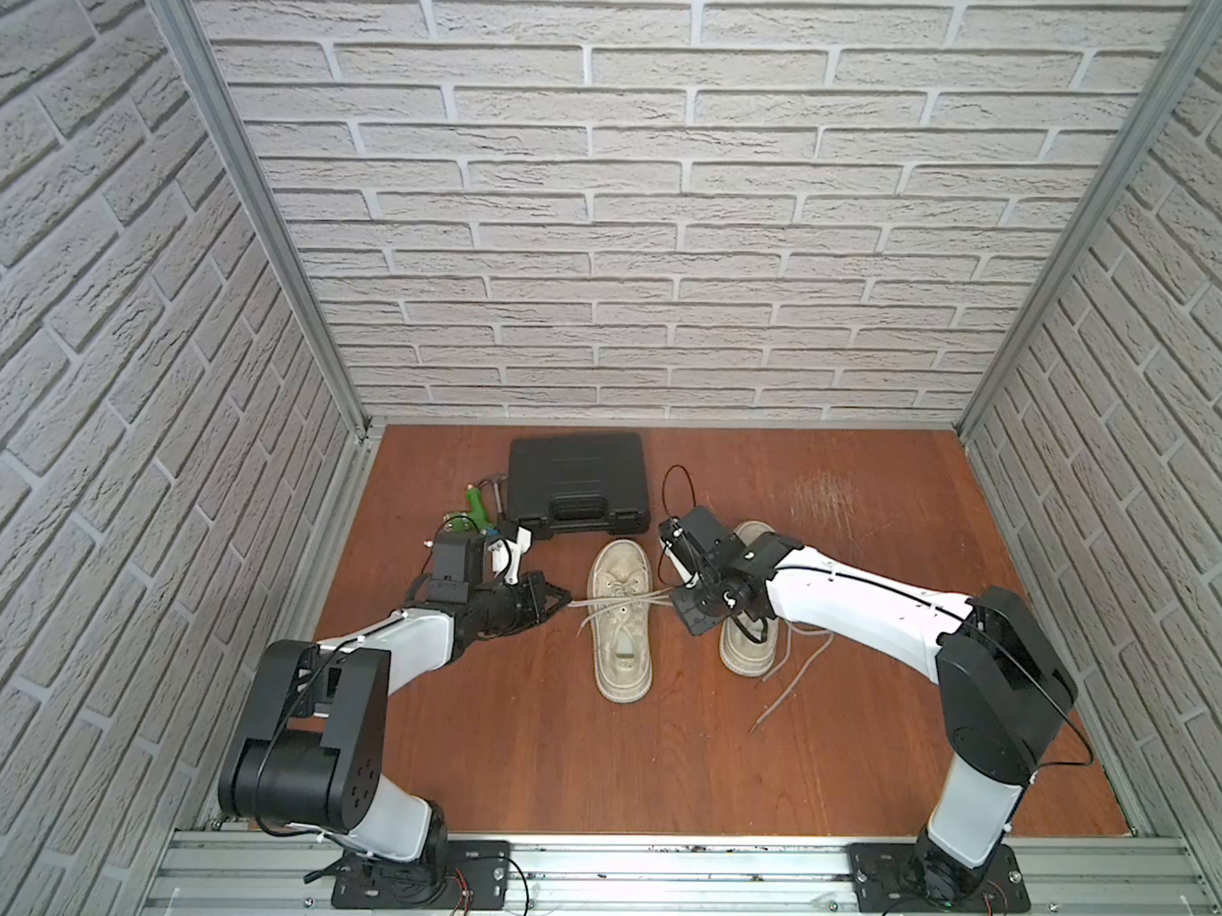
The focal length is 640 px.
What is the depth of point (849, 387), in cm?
120.8
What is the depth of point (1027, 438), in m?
1.09
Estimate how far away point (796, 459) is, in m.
1.18
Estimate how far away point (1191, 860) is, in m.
0.78
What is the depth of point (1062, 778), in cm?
83.5
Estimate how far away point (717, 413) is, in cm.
125.9
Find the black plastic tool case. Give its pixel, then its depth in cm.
(594, 478), 107.8 cm
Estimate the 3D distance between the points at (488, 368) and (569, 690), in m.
0.60
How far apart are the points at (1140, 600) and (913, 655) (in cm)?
54.6
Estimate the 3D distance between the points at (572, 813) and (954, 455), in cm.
91.5
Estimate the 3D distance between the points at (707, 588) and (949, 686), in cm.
30.0
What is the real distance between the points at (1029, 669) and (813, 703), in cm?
42.1
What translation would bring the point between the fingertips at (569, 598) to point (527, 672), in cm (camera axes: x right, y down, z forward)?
-6.1, 10.7, 0.1
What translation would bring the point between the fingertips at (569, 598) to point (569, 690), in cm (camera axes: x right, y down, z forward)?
0.2, 12.7, -1.6
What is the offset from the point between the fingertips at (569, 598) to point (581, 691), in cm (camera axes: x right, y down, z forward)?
1.8, 12.8, -2.1
